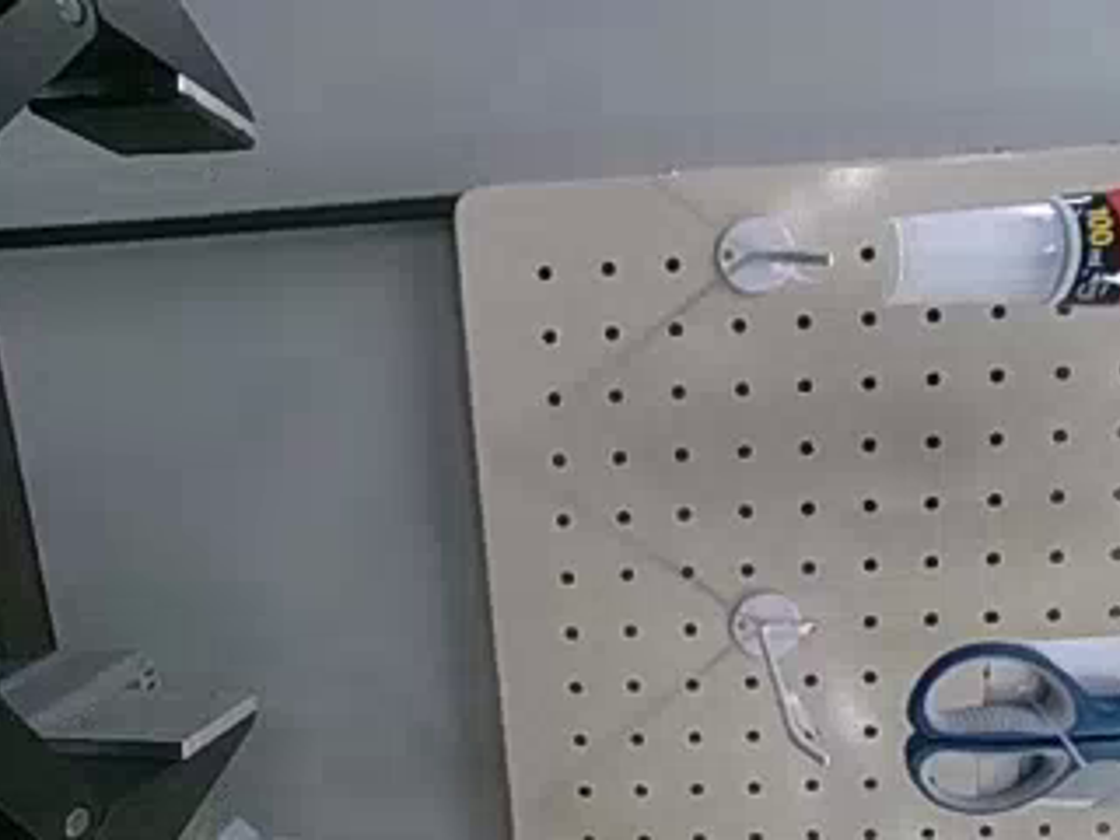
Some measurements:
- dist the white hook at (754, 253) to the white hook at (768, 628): 0.176 metres
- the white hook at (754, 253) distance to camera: 0.335 metres
